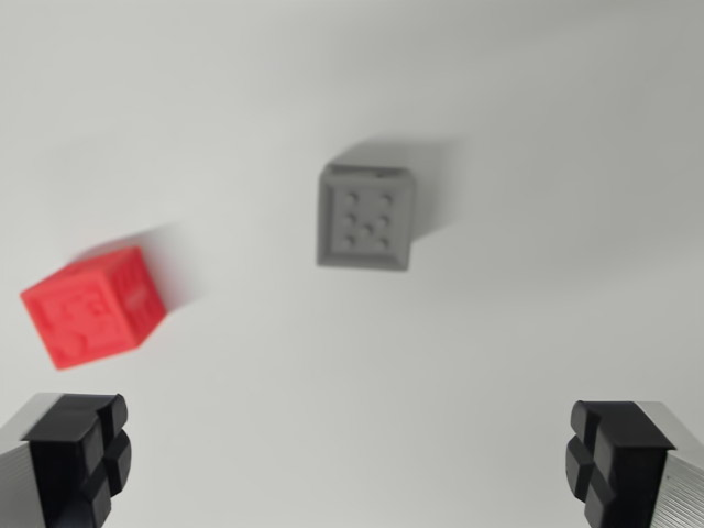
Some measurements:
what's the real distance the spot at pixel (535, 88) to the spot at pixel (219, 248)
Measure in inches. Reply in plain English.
The distance separating the spot at pixel (535, 88) and the spot at pixel (219, 248) is roughly 9.0 inches.
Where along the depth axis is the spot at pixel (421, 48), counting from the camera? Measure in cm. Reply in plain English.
The depth of the spot at pixel (421, 48) is 33.9 centimetres.
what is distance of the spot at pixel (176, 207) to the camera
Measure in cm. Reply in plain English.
From the lens, the spot at pixel (176, 207) is about 37.0 centimetres away.
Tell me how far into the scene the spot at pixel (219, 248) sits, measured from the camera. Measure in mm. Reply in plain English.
In this image, the depth of the spot at pixel (219, 248) is roughly 378 millimetres.
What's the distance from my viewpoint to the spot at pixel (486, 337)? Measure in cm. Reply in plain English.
Relative to the camera, the spot at pixel (486, 337) sits at a depth of 39.4 centimetres.
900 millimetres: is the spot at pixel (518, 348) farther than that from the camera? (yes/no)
no
